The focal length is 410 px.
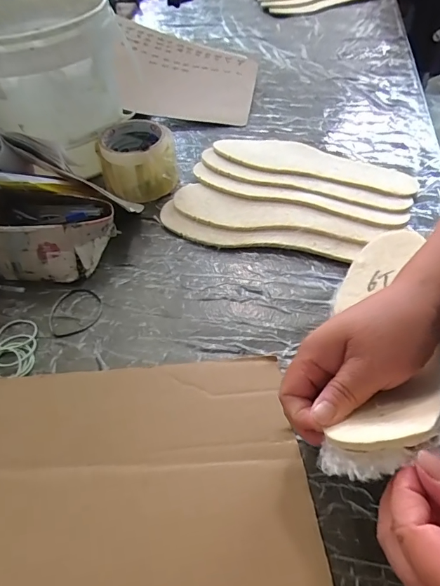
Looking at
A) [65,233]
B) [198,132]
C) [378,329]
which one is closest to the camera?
[378,329]

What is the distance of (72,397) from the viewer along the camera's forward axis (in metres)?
0.352

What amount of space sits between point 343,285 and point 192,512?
0.253 metres

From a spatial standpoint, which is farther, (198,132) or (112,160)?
(198,132)

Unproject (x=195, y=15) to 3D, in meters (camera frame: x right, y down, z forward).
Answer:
(-0.063, -0.703, 1.018)

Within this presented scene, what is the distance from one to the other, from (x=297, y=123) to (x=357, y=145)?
112 millimetres

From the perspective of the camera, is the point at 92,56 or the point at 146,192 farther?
the point at 146,192

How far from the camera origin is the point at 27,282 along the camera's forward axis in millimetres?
455

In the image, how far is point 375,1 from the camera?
3.247 ft

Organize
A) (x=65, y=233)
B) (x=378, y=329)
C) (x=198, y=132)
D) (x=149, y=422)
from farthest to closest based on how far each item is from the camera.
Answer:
1. (x=198, y=132)
2. (x=65, y=233)
3. (x=149, y=422)
4. (x=378, y=329)

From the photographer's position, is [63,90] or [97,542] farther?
[63,90]

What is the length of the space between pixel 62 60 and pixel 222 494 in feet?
1.521

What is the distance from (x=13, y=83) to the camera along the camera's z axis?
0.439 metres

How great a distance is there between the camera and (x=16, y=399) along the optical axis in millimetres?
351

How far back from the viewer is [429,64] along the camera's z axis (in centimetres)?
137.9

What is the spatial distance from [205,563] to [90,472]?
0.107m

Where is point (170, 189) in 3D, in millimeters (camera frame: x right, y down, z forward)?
(-69, -143, 556)

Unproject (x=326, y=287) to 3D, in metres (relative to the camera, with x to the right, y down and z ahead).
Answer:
(0.113, -0.006, 0.440)

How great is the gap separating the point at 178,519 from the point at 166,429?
0.219ft

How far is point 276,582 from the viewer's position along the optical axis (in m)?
0.275

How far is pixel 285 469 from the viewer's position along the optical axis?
1.043ft

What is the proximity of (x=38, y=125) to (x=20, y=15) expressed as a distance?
16.0 cm

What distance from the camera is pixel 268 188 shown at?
0.529 m
